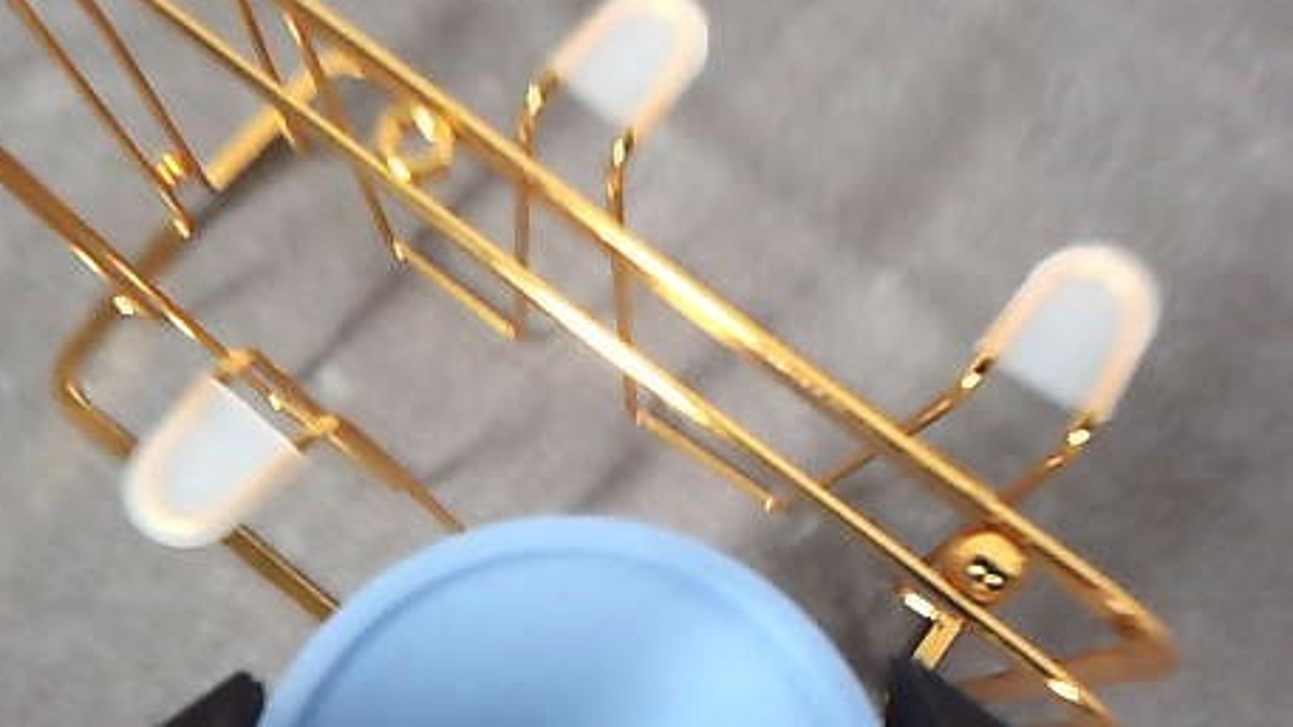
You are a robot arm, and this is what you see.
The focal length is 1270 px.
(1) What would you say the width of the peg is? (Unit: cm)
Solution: 2.3cm.
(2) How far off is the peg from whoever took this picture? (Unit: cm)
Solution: 18.8cm.
